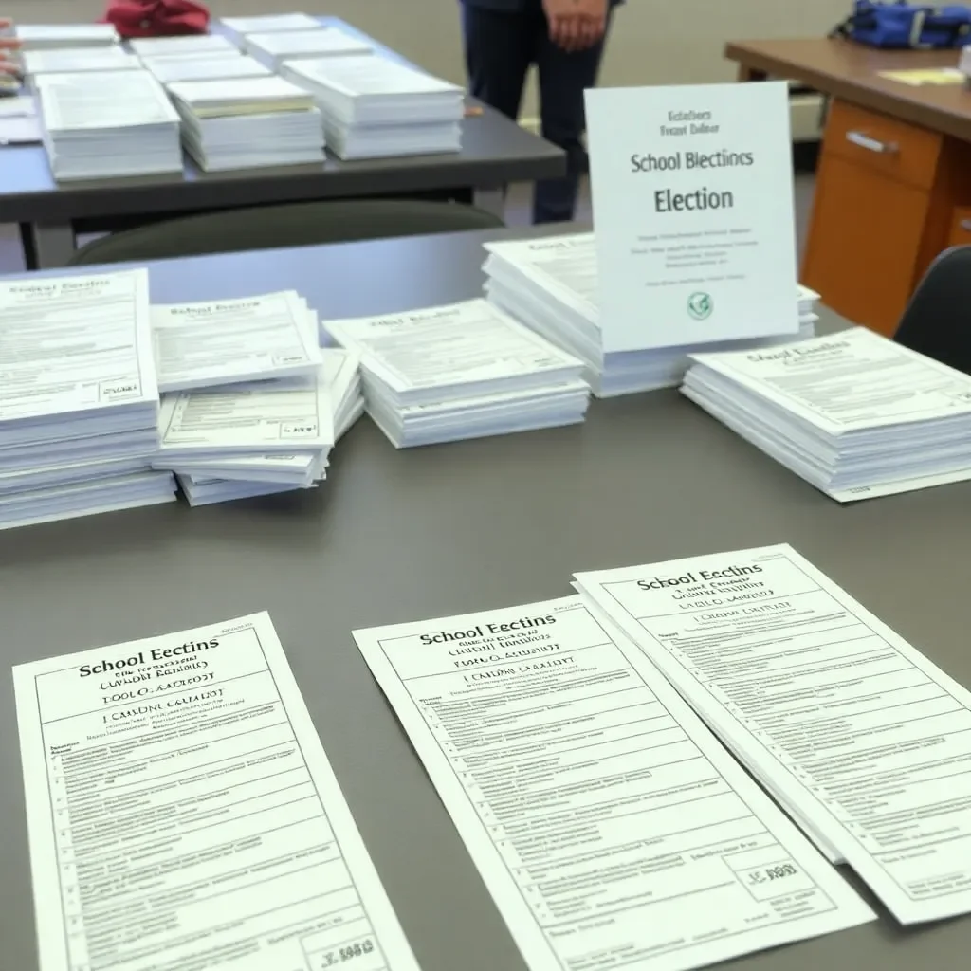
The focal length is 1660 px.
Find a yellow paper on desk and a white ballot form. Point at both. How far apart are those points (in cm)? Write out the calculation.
Yellow paper on desk: at (925, 76), depth: about 334.9 cm
White ballot form: at (692, 213), depth: about 174.2 cm
Gap across the image: about 86.2 cm
Depth gap = 334.9 - 174.2 = 160.7 cm
Straight-line distance = sqrt(gap across the image^2 + depth gap^2) = sqrt(86.2^2 + 160.7^2) = 182.4 cm
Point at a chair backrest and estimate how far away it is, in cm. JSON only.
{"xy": [283, 229], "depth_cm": 225.0}
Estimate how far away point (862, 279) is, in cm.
346.1
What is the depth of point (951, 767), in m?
1.306
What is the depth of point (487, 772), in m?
1.300
